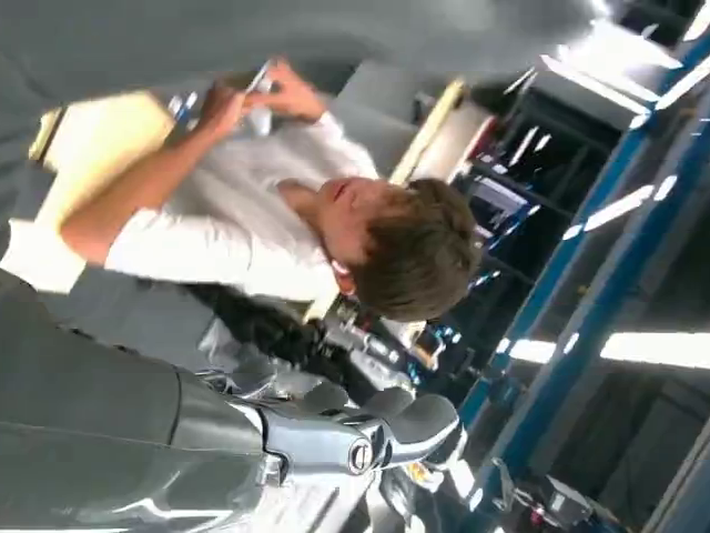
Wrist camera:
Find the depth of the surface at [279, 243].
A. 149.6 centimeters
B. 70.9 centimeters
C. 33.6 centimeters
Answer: B
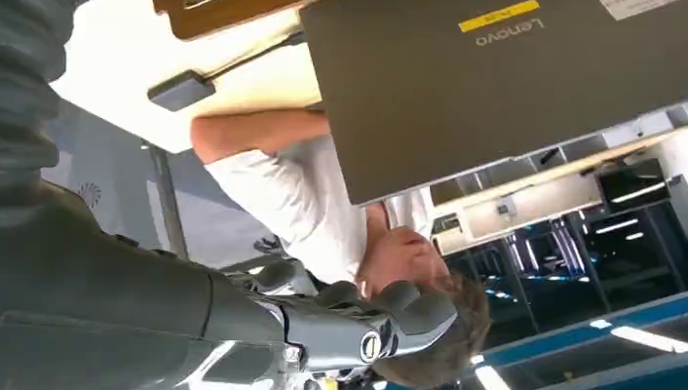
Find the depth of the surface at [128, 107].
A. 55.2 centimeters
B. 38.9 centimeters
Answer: A
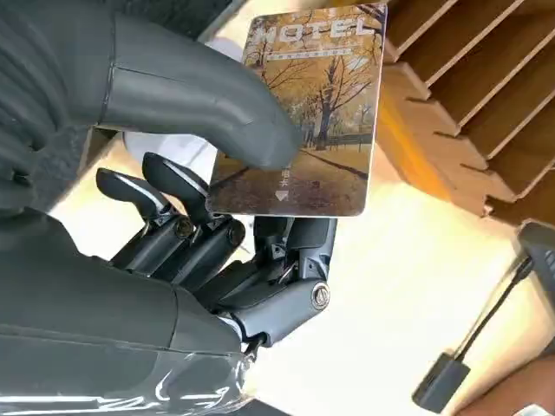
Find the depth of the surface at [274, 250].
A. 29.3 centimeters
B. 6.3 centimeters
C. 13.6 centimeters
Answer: C
